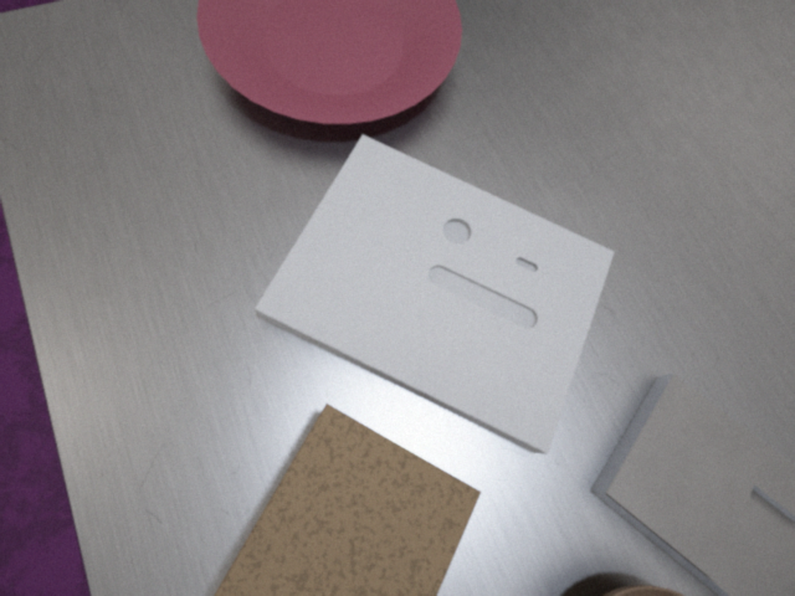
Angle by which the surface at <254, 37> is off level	24°
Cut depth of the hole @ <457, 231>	0.5 cm
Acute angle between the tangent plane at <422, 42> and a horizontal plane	27°
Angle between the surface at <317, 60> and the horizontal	0°
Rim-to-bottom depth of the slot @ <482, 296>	0.4 cm
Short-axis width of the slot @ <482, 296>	1.3 cm
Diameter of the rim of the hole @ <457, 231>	1.7 cm
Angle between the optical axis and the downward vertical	19°
